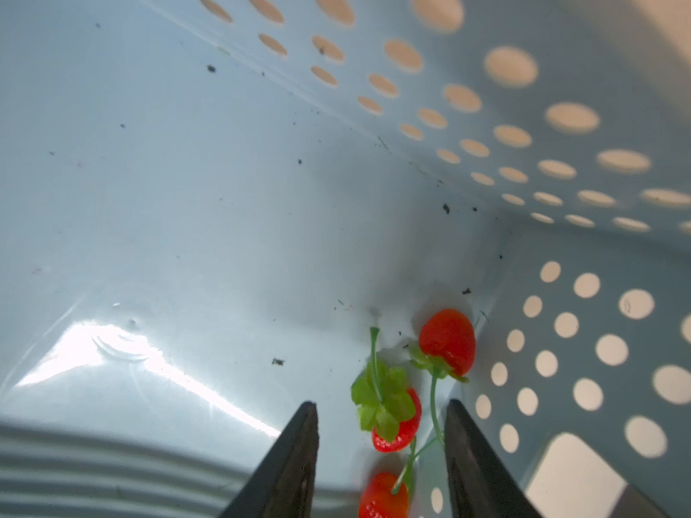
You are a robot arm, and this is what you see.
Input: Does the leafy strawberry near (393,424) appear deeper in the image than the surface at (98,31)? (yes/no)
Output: Yes.
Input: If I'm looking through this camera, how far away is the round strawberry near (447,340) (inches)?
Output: Somewhere near 4.9 in.
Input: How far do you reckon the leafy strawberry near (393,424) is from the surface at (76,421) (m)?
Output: About 0.118 m.
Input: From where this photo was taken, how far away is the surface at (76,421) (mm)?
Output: Around 116 mm.
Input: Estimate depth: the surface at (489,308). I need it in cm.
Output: I'd say 13.5 cm.
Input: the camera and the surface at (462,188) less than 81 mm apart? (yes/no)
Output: No.
